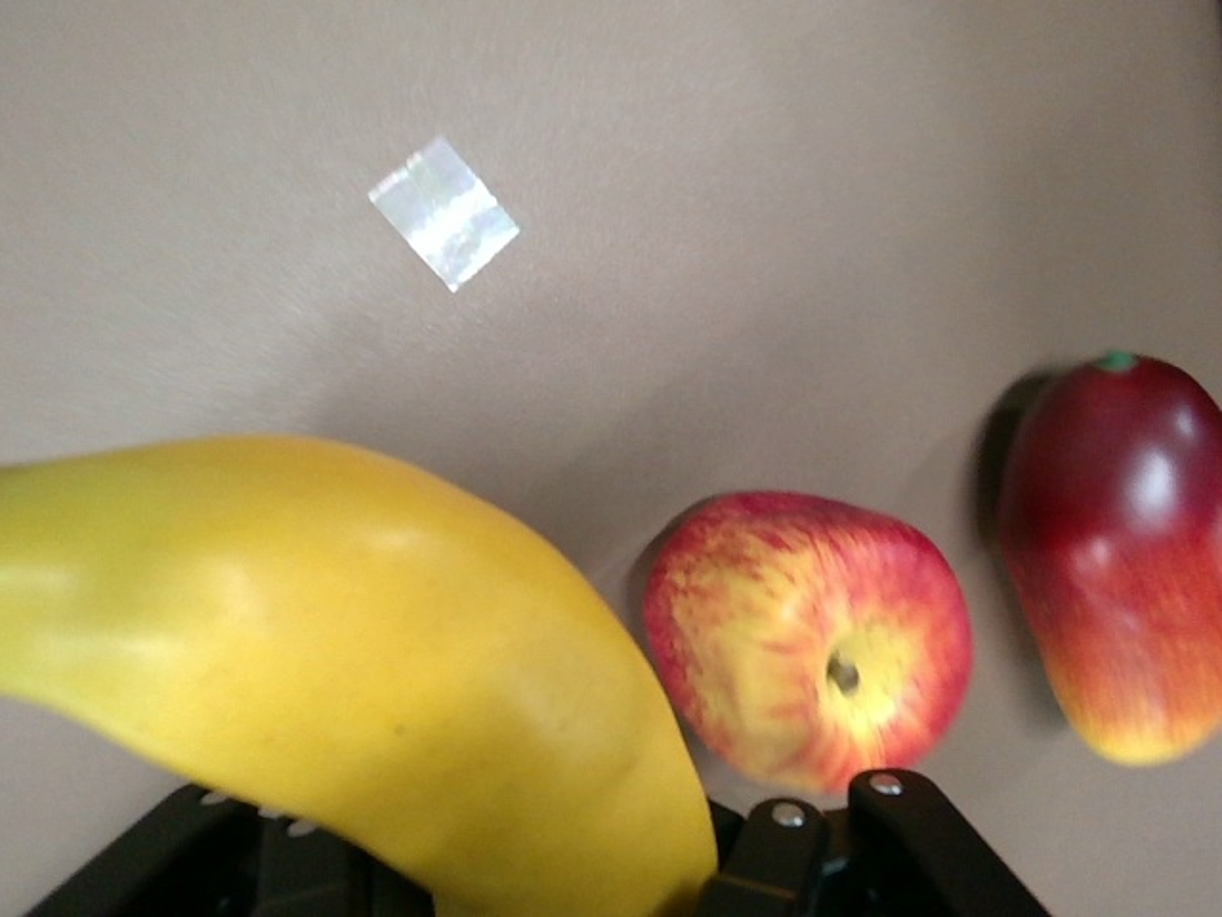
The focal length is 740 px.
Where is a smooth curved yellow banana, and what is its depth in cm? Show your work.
Pixel: (294, 619)
Edges: (286, 808), (450, 486)
Apparent span = √((450 − 286)² + (808 − 486)²) = 361 px
Real span ≈ 4.1 cm
Distance from the camera = focal length × real span ÷ apparent span = 740 × 4.1 ÷ 361 = 8.4 cm
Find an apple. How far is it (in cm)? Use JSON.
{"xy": [808, 631], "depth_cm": 15.4}
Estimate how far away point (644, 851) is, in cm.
9.4
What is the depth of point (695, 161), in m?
0.198
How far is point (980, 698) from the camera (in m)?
0.245
